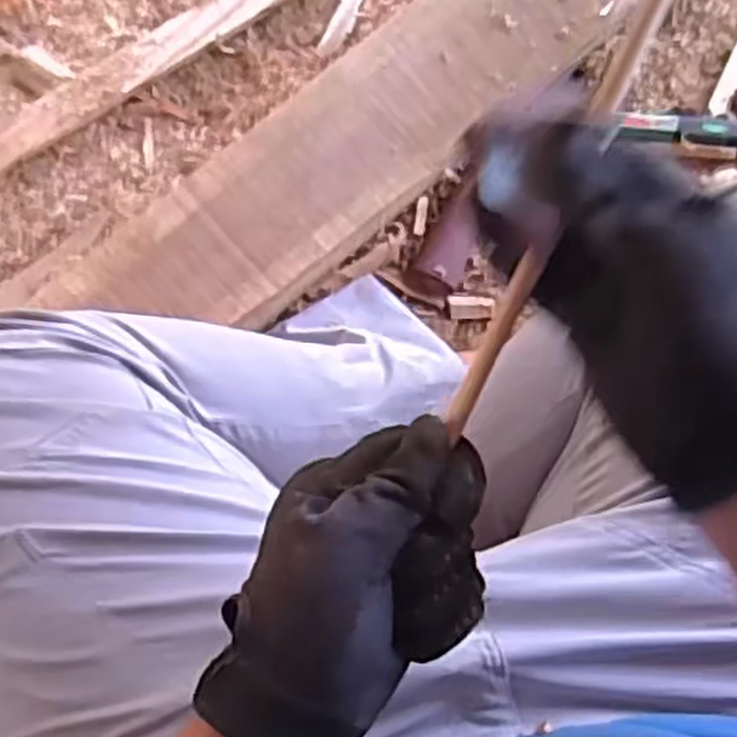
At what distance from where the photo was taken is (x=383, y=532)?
33.8cm

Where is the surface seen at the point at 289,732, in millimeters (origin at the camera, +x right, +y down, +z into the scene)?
(-29, 141, 335)

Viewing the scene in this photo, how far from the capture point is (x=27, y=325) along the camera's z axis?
0.588 meters

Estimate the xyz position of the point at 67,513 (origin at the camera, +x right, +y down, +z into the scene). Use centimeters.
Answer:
(-16.3, 8.3, 51.2)

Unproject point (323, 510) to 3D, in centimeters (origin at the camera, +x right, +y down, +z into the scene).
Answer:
(-1.5, 5.6, 33.9)

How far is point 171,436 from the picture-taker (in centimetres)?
55.7

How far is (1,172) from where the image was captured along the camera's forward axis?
2.644 ft

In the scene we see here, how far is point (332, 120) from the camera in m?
0.748

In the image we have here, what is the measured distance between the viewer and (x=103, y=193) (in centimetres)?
81.5

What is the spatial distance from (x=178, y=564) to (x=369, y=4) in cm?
57.2

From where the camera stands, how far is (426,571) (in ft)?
1.144

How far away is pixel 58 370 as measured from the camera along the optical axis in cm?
55.3

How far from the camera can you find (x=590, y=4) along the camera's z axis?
2.546 feet

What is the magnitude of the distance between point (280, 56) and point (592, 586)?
1.904ft
